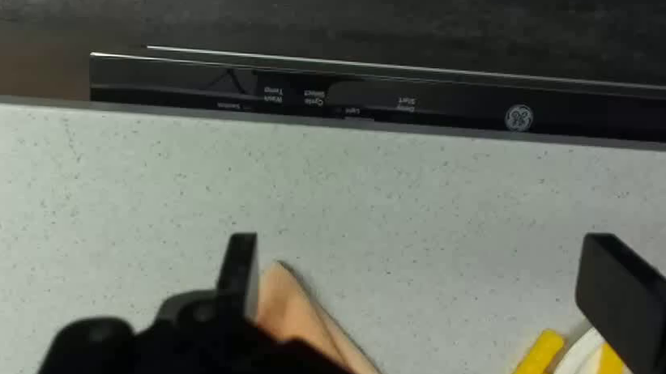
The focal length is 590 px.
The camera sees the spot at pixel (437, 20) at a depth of 120.3 cm.
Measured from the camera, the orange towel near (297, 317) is 40.7 cm away.
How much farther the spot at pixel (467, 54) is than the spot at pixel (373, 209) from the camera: 82.7 cm.
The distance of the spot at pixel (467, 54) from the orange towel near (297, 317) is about 94.4 cm.
